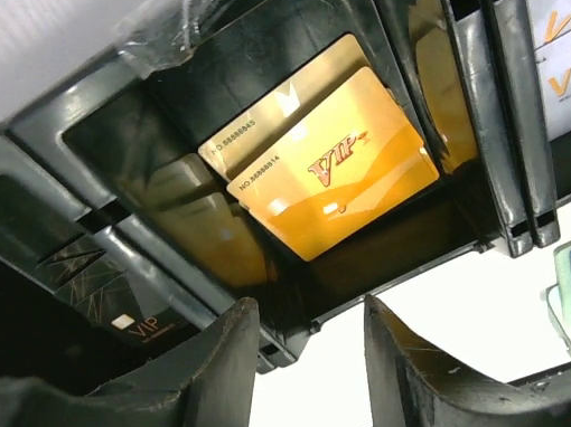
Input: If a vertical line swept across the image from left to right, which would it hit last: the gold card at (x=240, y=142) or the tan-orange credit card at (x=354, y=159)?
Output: the tan-orange credit card
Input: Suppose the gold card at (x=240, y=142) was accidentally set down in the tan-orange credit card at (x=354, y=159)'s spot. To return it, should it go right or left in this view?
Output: left
